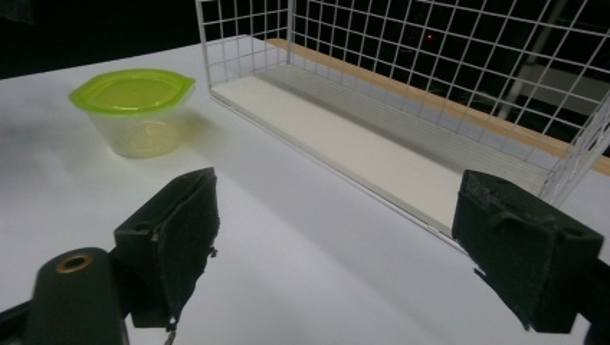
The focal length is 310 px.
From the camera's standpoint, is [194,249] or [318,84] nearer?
[194,249]

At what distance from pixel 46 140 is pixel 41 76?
7.51 inches

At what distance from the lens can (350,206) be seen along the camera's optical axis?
0.290m

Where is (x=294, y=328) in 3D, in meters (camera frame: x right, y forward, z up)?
(-0.007, 0.199, -0.100)

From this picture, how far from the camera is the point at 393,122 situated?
38.9cm

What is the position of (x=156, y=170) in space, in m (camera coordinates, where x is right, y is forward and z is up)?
(-0.148, 0.310, 0.002)

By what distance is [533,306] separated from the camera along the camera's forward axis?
0.066 m

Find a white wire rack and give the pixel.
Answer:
(432, 86)

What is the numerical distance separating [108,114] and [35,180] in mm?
100

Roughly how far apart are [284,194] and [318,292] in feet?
0.340

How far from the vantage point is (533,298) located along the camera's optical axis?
0.216 ft

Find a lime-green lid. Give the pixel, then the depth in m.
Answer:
(134, 92), 0.308 m

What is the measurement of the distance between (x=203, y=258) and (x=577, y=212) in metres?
0.359

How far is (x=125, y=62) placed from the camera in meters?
0.523

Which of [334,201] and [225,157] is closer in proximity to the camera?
[334,201]

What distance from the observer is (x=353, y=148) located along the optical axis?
0.340m

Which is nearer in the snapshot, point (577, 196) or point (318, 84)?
point (577, 196)

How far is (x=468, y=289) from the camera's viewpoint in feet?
0.753

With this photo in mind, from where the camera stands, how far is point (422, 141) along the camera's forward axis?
360 millimetres
